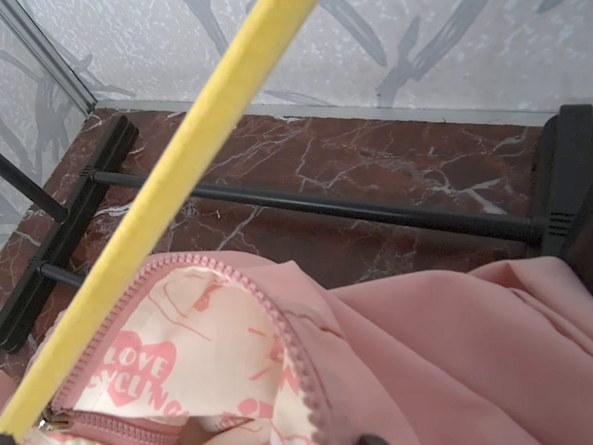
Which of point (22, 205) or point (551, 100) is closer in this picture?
point (551, 100)

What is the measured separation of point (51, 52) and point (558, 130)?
750 millimetres

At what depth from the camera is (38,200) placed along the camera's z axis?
1.617 feet

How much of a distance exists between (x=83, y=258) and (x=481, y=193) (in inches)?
19.30

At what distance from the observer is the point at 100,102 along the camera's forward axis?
760 millimetres

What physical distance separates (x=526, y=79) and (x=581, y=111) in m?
0.071

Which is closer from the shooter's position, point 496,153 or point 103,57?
point 496,153

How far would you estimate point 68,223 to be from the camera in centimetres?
53.5

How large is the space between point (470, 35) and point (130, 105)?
0.534 metres

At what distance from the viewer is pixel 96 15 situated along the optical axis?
0.570 meters

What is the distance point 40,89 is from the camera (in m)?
0.686

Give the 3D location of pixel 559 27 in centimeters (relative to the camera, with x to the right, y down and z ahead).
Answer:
(21.3, -15.5, 42.0)

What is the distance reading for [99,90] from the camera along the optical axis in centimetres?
74.1

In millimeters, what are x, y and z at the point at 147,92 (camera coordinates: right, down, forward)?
(-270, -223, 692)

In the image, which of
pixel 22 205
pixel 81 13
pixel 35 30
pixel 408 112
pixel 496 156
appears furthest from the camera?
pixel 22 205

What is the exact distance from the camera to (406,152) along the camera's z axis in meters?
0.485

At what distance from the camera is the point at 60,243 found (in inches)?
20.63
